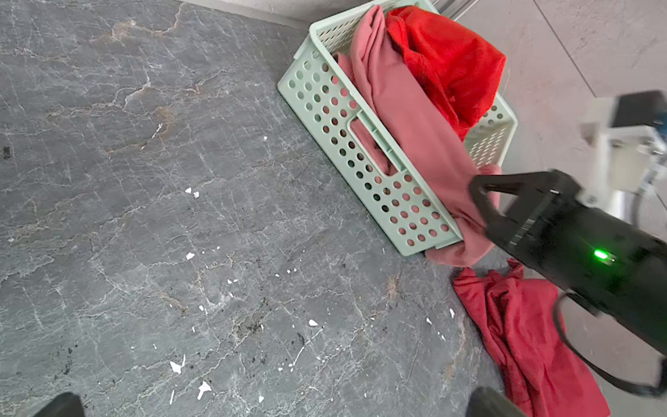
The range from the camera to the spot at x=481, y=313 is 19.6 inches.
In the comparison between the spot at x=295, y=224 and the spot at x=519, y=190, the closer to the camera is the spot at x=519, y=190.
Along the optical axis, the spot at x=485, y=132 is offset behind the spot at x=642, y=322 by 15.5 inches.
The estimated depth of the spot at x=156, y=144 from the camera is 12.2 inches.
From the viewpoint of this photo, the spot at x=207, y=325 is 11.1 inches away.
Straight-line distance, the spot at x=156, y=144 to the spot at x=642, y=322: 14.1 inches.
